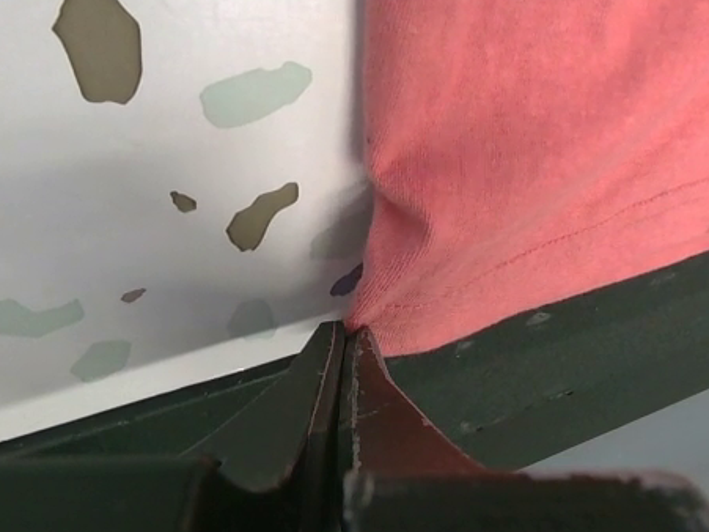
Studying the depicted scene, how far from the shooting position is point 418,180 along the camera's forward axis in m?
0.123

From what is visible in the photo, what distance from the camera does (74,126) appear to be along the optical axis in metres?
0.104

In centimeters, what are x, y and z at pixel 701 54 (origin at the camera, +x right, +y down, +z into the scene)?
(7.9, -4.8, 13.3)

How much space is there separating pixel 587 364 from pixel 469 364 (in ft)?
0.195

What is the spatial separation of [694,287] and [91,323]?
207 millimetres

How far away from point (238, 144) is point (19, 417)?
0.271ft

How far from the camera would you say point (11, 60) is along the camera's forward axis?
94 millimetres

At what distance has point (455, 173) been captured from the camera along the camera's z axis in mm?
125

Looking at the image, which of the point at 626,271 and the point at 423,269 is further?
the point at 626,271

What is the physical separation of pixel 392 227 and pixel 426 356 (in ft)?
0.227

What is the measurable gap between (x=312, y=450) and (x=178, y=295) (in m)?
0.071

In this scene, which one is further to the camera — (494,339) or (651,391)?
(651,391)

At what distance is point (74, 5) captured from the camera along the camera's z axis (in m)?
0.092

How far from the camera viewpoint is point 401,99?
111mm

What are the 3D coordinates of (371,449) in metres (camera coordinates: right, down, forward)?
(0.002, 0.023, 0.077)

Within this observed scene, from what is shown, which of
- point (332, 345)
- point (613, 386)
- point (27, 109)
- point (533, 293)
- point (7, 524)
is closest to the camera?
point (7, 524)

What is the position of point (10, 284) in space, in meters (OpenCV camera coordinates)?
(-0.066, 0.003, 0.119)

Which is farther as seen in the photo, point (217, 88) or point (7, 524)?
point (217, 88)

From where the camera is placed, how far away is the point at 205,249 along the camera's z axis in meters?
0.132

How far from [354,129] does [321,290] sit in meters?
0.045

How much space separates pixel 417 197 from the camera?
0.124m

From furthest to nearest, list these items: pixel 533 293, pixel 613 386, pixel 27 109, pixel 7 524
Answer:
pixel 613 386 > pixel 533 293 > pixel 27 109 > pixel 7 524

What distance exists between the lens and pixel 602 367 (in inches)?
9.25
